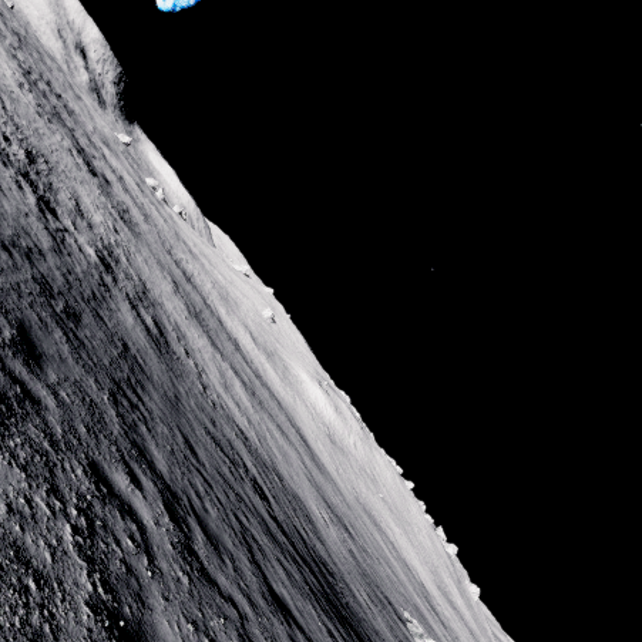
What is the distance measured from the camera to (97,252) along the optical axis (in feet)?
64.5

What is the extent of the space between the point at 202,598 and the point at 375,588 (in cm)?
2707

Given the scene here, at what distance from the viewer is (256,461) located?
69.1 ft

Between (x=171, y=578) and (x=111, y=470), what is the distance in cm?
152

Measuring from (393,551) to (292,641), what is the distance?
56728mm

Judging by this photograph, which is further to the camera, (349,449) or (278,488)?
(349,449)

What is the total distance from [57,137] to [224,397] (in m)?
23.6

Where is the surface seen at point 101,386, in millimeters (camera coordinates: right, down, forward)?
(-4017, 1176, 8015)

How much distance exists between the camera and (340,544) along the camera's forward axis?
28.4 m

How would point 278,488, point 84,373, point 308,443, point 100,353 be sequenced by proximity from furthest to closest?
point 308,443 → point 278,488 → point 100,353 → point 84,373

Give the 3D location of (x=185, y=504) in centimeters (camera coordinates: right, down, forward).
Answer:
(-231, 306, 761)

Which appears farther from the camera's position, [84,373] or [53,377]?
[84,373]

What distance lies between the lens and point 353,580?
75.7ft

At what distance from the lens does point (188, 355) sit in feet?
77.6

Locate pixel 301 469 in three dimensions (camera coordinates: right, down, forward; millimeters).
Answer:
(-1702, 10947, 34513)

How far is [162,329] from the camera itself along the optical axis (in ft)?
71.6

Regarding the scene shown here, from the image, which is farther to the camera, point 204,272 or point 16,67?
point 204,272

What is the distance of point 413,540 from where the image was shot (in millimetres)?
76432

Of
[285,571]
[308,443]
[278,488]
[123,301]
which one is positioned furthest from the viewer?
[308,443]

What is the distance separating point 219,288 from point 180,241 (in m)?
10.4

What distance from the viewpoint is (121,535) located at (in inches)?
188

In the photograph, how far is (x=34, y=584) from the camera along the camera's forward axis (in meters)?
3.10

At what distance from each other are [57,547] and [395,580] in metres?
45.8
